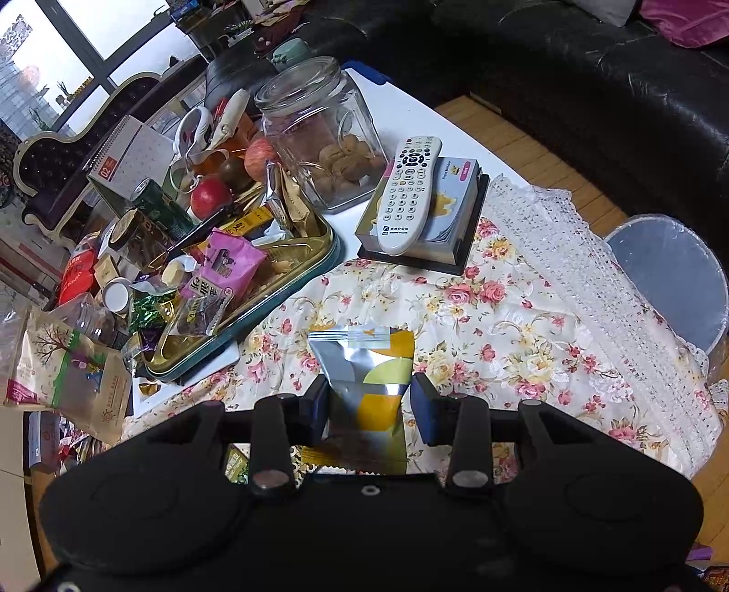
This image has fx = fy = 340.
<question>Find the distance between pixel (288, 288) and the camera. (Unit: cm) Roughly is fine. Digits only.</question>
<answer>38</answer>
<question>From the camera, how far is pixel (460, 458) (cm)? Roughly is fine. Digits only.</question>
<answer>6</answer>
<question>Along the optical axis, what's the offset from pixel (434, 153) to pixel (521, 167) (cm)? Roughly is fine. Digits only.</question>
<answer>40</answer>
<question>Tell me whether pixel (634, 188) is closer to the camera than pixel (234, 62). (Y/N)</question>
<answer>Y.</answer>
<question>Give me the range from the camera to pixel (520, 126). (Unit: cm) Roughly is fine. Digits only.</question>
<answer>82</answer>
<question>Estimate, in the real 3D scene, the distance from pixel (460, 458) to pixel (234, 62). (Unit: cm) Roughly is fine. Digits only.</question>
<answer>148</answer>
